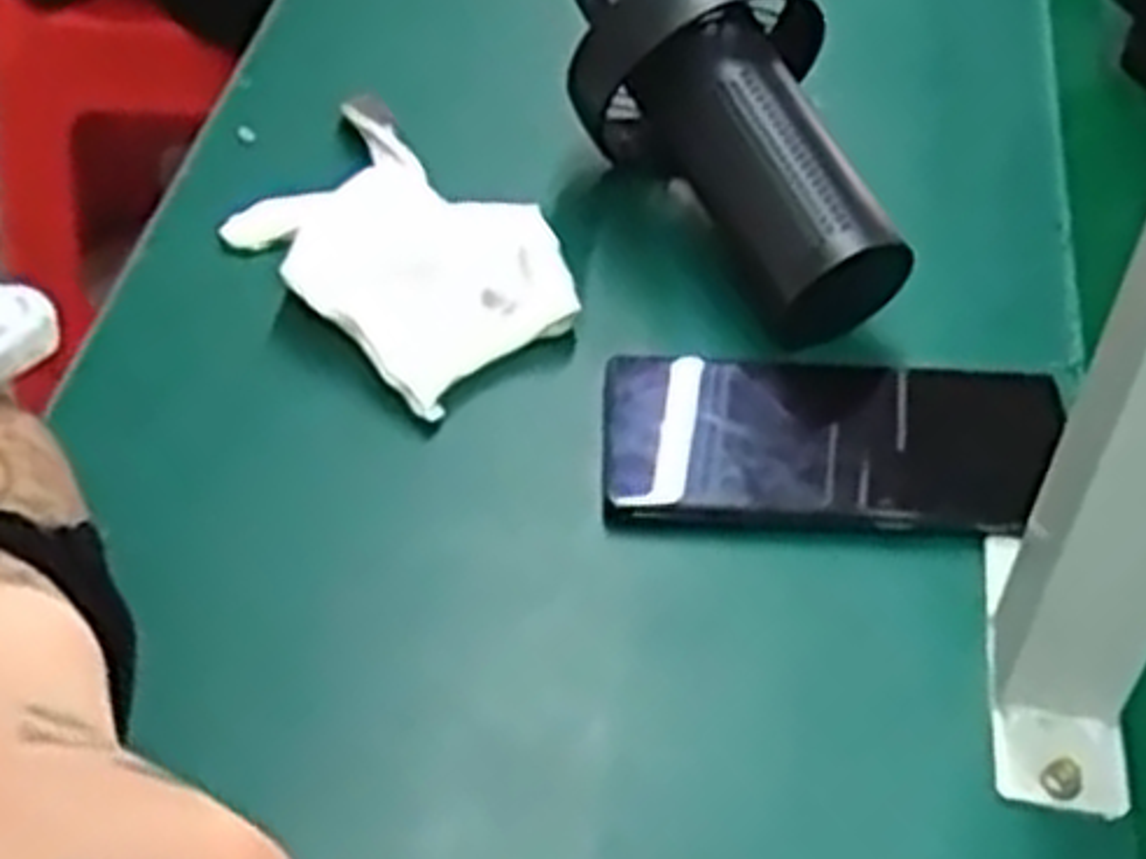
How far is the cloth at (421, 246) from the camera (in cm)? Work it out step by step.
Opposite edges: (341, 108), (576, 320)
Actual size ~ 11.6 cm
Size in the image = sqrt((576 - 341)**2 + (320 - 108)**2) = 316 px
Focal length ~ 1620 px
Depth = focal length * actual size / size in the image = 1620 * 11.6 / 316 = 59.5 cm
